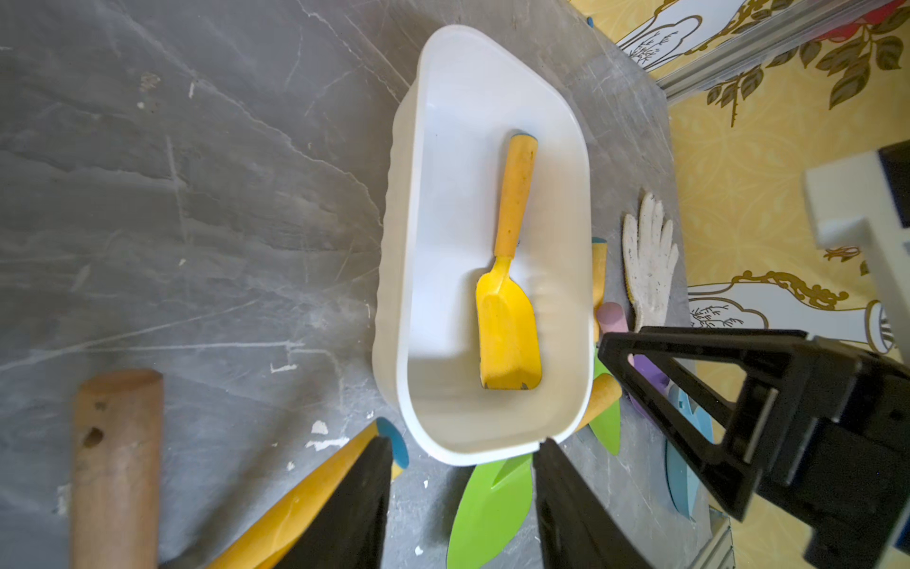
Query: Measuring the gap starting at the wooden handle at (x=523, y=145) and ending at the gripper, which direction would the ruler point, from the camera's view, right or left?
Result: left
Query: If a scanner read this picture from top to bottom, which of the yellow shovel or the wooden handle would get scanned last?
Result: the yellow shovel
